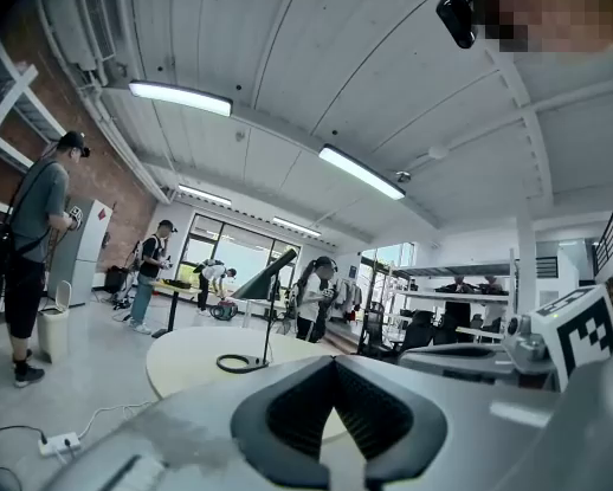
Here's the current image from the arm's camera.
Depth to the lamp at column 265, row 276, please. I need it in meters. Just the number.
0.652

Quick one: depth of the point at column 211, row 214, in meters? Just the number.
4.682

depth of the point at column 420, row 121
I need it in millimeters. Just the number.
1270

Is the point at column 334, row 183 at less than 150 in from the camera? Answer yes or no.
Yes.

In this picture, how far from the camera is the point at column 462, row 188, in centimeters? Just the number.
175.8

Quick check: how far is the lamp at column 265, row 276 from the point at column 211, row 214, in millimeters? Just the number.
4828

